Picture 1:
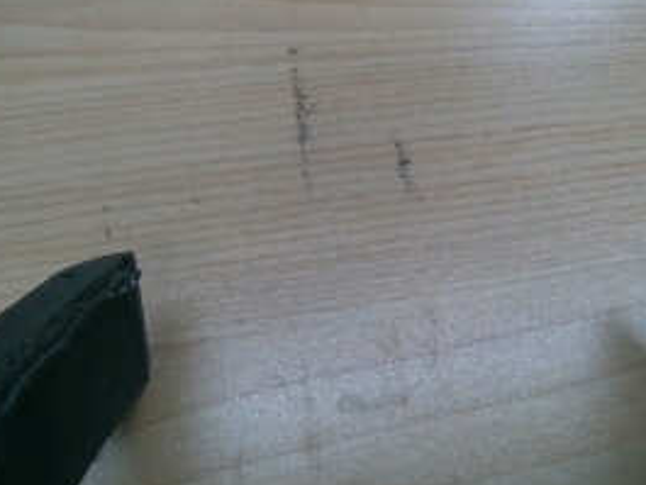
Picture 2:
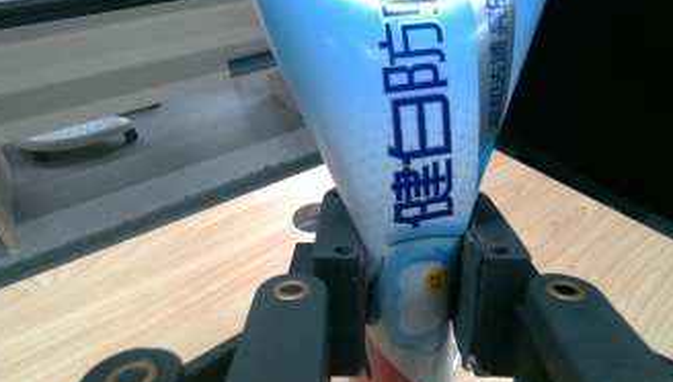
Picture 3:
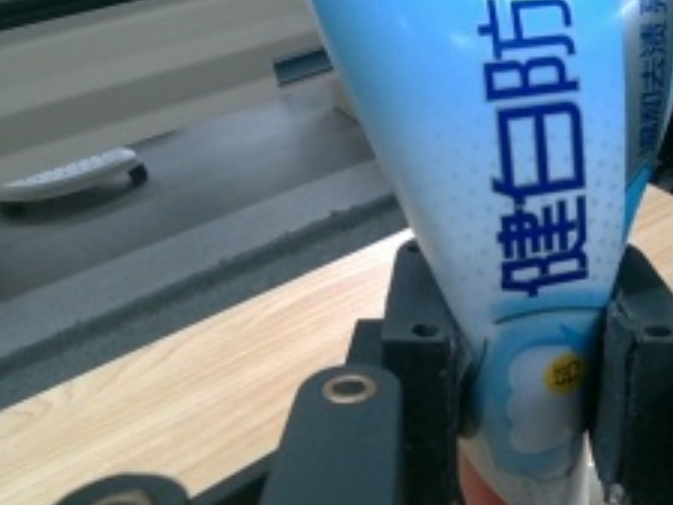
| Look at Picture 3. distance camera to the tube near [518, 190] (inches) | 2.9 |
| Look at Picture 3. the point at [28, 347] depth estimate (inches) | 63.4 |
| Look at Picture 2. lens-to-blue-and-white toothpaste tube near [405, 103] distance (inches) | 2.9 |
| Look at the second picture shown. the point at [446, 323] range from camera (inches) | 3.7 |
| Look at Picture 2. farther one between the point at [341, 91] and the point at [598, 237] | point at [598, 237] |
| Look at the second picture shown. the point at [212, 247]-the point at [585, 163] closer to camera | point at [212, 247] |
